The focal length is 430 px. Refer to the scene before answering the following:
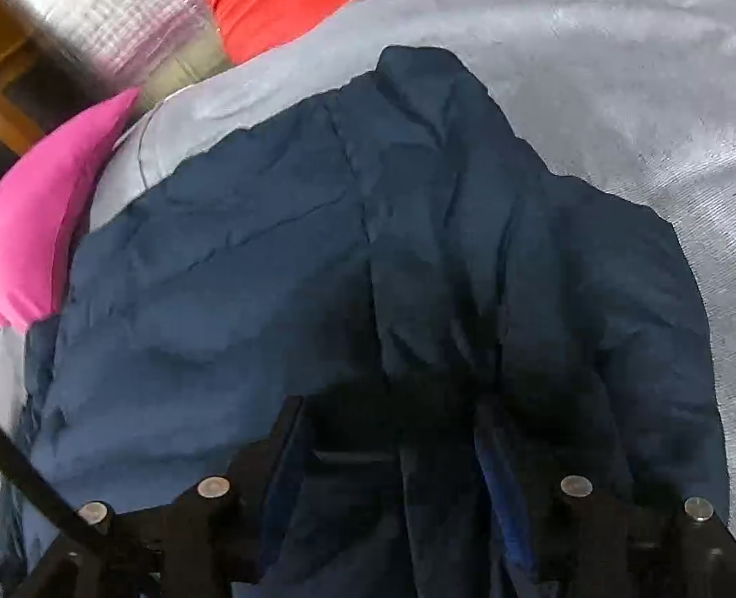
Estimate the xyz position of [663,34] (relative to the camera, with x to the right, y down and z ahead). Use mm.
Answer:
(188, -171, 184)

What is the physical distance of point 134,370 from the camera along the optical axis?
0.18 m

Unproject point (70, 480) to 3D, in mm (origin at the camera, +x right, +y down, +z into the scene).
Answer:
(-156, 94, 166)

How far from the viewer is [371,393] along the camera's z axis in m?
0.13

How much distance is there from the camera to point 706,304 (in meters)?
0.12

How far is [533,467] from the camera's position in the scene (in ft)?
0.27

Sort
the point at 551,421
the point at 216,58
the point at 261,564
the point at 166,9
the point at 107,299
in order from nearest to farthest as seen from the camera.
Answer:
the point at 261,564 → the point at 551,421 → the point at 107,299 → the point at 166,9 → the point at 216,58

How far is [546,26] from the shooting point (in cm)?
23.7

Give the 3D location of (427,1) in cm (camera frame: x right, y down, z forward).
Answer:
(6.2, -32.6, 38.1)

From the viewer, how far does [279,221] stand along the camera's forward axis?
0.18m

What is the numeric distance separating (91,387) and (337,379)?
0.508 feet

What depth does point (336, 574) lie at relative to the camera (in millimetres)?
105

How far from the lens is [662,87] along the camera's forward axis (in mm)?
168

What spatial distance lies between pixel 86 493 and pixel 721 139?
0.34 m

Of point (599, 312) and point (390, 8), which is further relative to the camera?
point (390, 8)

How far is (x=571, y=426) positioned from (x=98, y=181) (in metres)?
0.67

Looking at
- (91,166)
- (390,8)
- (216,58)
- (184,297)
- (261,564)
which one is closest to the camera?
(261,564)

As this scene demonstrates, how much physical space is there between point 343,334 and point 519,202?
0.08 metres

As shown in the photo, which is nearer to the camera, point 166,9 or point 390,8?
point 390,8

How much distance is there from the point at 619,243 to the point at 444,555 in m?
0.11

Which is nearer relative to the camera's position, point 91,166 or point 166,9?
point 91,166

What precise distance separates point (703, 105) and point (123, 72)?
108.6cm

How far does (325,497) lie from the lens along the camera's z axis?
116 mm
